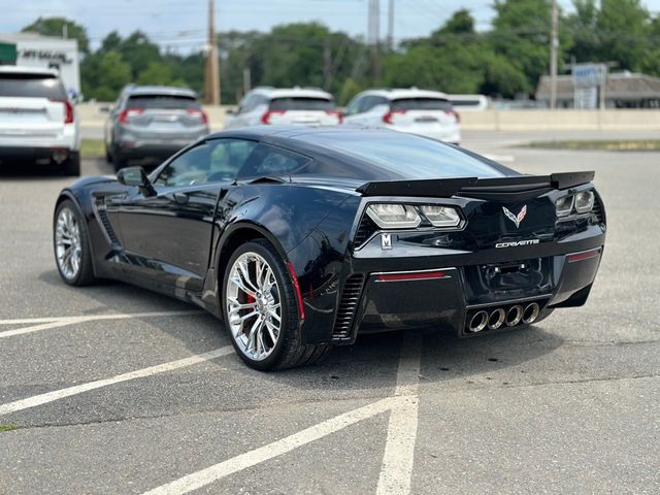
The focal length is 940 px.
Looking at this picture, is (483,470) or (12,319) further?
(12,319)

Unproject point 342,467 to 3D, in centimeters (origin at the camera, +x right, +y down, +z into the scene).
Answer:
(5, 89, 380)

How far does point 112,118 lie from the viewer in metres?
18.3

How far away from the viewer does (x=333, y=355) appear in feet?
17.9

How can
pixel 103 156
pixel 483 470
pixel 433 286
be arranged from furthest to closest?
pixel 103 156
pixel 433 286
pixel 483 470

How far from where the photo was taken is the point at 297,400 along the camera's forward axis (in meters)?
4.64

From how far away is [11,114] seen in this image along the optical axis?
15.2 m

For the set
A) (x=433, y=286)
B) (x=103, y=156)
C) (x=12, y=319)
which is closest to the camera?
(x=433, y=286)

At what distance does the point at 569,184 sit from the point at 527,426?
1.62 metres

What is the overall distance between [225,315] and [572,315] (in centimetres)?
250

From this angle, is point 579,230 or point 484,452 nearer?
point 484,452

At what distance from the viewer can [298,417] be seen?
14.4 feet

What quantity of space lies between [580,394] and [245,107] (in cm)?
1831

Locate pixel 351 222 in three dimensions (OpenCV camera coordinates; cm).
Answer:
(10, -12, 462)

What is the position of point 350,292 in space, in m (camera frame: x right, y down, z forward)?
(0.10, 0.22, 4.66)

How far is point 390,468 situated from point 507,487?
48cm

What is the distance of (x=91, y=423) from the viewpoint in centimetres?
431

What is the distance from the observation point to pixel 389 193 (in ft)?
15.3

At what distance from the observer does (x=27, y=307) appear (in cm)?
670

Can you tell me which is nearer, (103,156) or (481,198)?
(481,198)

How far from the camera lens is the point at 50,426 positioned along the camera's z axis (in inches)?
168

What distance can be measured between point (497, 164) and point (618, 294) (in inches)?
71.9

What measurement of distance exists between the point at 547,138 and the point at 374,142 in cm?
2752
